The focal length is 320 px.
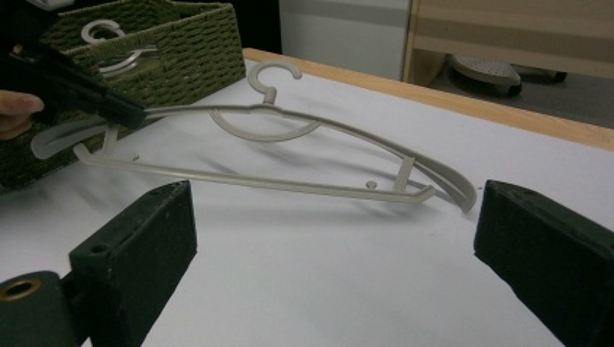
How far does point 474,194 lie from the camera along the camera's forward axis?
29.7 centimetres

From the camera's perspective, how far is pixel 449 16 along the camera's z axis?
129.6 cm

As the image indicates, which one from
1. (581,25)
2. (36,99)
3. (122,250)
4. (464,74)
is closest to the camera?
(122,250)

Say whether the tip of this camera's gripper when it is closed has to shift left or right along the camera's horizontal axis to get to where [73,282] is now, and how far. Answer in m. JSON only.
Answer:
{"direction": "left", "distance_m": 0.053}

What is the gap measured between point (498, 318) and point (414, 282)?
0.058m

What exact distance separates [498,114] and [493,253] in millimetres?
435

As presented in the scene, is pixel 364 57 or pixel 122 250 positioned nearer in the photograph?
pixel 122 250

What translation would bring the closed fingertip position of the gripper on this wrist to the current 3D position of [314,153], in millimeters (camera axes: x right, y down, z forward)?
(1, -30, 267)

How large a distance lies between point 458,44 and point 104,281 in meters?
1.556

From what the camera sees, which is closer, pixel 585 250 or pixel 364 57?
pixel 585 250

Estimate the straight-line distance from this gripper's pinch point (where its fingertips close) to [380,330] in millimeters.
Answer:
152

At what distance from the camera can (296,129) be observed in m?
0.422

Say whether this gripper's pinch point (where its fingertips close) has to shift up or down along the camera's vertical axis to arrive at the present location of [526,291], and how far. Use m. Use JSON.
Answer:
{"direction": "down", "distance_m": 0.023}

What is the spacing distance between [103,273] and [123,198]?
0.326 m

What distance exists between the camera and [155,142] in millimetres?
425

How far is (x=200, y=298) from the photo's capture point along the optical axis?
0.245 metres

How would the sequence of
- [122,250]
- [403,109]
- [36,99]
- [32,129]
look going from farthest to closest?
[403,109] > [32,129] > [36,99] > [122,250]

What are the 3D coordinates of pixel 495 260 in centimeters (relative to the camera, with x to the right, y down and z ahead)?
(5.3, 2.5, 8.7)

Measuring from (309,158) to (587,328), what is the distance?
0.318 metres

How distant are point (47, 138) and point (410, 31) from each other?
1453 millimetres

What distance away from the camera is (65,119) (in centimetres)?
37.2

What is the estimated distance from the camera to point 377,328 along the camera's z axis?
0.714 ft

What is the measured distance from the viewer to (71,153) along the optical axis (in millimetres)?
396

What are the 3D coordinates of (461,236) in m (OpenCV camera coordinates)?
(0.135, 0.055, 0.273)

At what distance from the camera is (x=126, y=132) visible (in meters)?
0.438

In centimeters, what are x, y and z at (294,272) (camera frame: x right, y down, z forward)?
(-1.0, 8.1, 25.7)

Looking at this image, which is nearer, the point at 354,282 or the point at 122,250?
the point at 122,250
